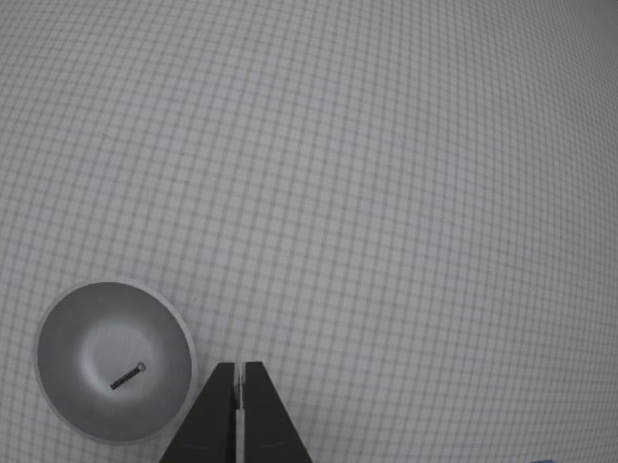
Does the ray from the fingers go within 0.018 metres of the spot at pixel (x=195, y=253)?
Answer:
No
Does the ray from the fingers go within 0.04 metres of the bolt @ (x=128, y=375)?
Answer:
No
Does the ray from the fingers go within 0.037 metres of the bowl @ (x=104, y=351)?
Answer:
No
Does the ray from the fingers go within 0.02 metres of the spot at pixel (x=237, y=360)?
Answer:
No
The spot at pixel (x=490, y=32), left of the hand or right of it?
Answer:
From what I can see, right.
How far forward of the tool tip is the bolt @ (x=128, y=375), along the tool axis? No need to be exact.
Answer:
6 centimetres forward.
